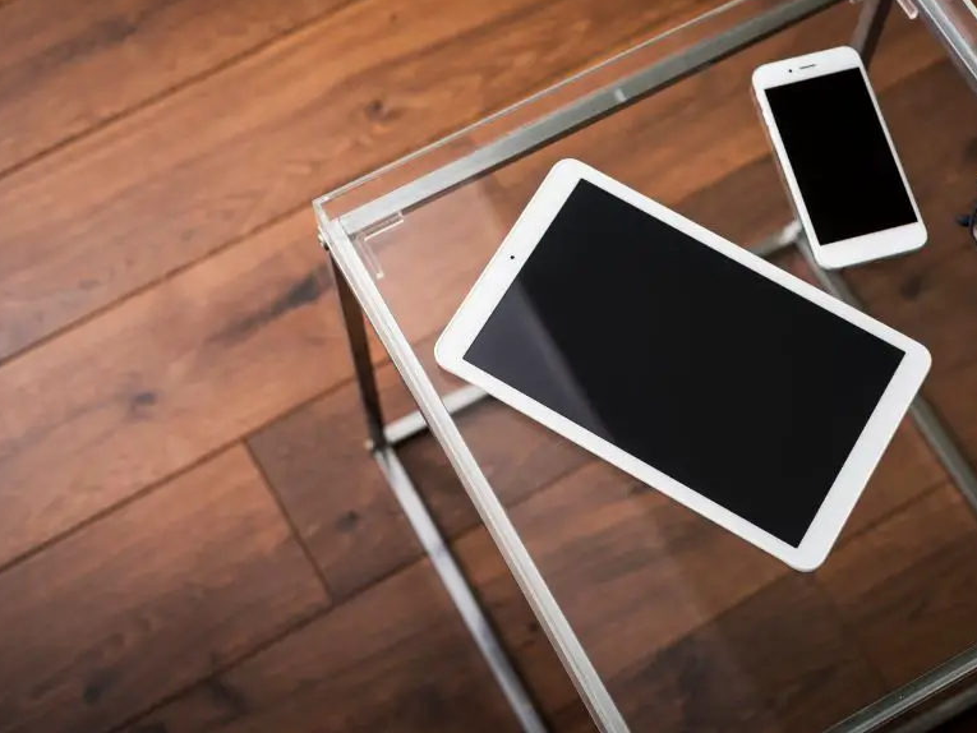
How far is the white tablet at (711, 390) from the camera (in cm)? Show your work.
Edges: (495, 252), (877, 468)
Actual size parallel to the image plane ≈ 31.3 cm
Size in the image = √((877 - 495)² + (468 - 252)²) = 439 px
Focal length ≈ 1170 px
Depth = focal length · actual size / size in the image = 1170 · 31.3 / 439 = 83.4 cm
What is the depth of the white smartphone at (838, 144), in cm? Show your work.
Edges: (803, 55), (873, 261)
Actual size parallel to the image plane ≈ 16.8 cm
Size in the image = √((873 - 803)² + (261 - 55)²) = 218 px
Depth = focal length · actual size / size in the image = 1170 · 16.8 / 218 = 90.2 cm
